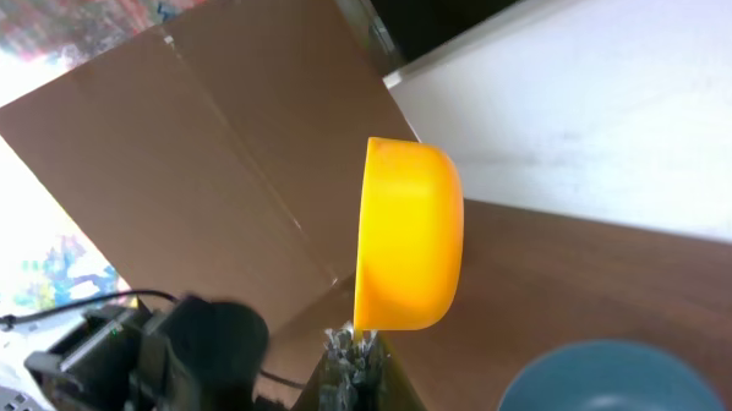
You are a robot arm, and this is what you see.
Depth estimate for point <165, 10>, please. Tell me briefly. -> From where the picture was taken, point <165, 10> is about 214.1 cm away.
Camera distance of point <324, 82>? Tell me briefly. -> In this image, the depth of point <324, 82> is roughly 102.0 cm.
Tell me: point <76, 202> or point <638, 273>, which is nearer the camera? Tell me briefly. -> Looking at point <76, 202> and point <638, 273>, the camera sits closer to point <638, 273>.
